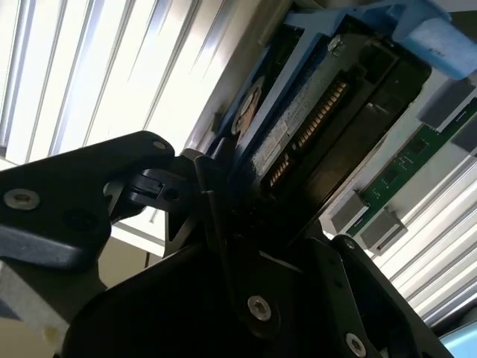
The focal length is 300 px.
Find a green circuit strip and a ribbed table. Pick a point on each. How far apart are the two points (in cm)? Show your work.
Green circuit strip: pixel (417, 149), depth ≈ 22.9 cm
Ribbed table: pixel (89, 67), depth ≈ 21.9 cm
Gap in the image plane ≈ 25.9 cm
Depth gap = 22.9 - 21.9 = 1.0 cm
Straight-line distance = √(gap in the image plane² + depth gap²) = √(25.9² + 1.0²) = 25.9 cm
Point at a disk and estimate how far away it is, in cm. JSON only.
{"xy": [373, 98], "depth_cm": 8.1}
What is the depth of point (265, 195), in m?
0.099
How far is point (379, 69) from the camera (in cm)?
7.9
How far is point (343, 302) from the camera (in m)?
0.079
